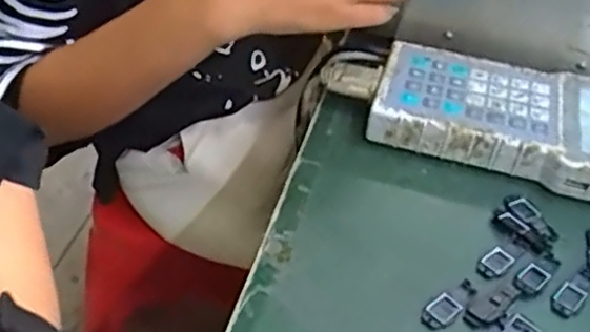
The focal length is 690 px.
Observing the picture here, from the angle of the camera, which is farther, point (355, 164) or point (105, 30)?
point (105, 30)

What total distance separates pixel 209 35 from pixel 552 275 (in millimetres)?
271

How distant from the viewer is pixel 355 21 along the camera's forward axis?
46.7 centimetres

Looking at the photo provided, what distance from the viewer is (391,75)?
493mm

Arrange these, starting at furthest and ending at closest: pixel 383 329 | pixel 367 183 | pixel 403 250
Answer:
pixel 367 183, pixel 403 250, pixel 383 329

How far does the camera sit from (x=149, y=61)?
0.523 m

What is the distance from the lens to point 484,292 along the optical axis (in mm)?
391

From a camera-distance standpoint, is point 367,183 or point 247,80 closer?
point 367,183

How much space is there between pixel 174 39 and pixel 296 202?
157 mm

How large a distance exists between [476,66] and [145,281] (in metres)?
0.431

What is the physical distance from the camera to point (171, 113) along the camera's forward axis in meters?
0.673

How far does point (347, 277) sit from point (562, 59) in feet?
0.830

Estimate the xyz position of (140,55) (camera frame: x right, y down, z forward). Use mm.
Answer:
(-116, -83, 521)

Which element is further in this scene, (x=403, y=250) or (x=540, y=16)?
(x=540, y=16)

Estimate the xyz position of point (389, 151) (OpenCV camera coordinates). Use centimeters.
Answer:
(6.4, -1.0, 47.5)

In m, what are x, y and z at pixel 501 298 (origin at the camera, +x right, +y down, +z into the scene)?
(0.115, 0.074, 0.388)

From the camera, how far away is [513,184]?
0.459 metres

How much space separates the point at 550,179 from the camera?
0.453 m

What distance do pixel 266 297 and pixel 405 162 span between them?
150mm

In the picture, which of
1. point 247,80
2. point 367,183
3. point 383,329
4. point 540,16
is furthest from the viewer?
point 247,80

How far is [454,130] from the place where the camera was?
0.456 meters

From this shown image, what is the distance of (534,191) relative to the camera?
45.7 centimetres
